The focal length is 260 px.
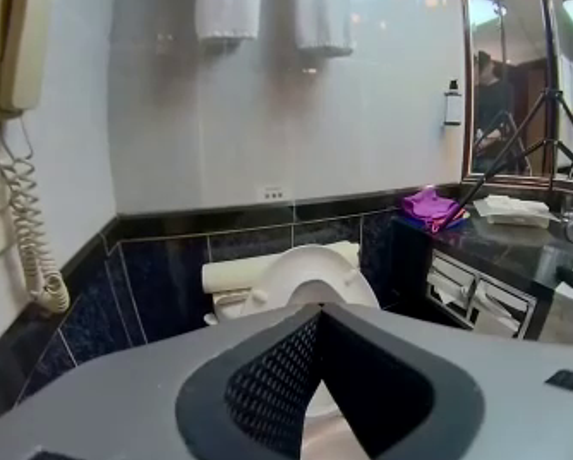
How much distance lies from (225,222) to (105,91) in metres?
0.436

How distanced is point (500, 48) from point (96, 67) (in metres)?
1.484

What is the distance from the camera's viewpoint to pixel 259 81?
57.8 centimetres

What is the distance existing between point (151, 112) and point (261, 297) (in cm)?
48.9

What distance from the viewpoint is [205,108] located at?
572 millimetres

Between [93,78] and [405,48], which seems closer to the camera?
[93,78]

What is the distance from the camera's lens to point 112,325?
0.524 meters

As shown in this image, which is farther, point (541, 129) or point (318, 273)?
point (541, 129)

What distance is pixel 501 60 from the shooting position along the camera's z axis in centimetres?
76.4

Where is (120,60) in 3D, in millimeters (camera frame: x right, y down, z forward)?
(-403, -371, 479)

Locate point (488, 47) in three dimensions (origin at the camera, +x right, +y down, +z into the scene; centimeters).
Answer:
(85.8, -74.6, 72.7)

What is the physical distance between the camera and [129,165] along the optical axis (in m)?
0.574

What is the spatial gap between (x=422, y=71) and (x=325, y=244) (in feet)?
2.181

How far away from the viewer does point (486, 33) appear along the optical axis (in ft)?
2.318

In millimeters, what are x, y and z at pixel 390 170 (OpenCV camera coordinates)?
(332, -183, 773)

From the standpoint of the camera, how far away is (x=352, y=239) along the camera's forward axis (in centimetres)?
81.9

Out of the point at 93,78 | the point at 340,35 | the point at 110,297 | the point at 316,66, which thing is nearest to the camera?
the point at 93,78

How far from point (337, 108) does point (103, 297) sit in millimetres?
727

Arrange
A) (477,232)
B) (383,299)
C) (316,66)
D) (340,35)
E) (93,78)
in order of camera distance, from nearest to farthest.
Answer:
(93,78), (340,35), (316,66), (477,232), (383,299)

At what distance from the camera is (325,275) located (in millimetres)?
594

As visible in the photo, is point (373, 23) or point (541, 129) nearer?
point (373, 23)

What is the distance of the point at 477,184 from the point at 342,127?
0.428 m

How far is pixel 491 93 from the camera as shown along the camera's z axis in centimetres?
79.4
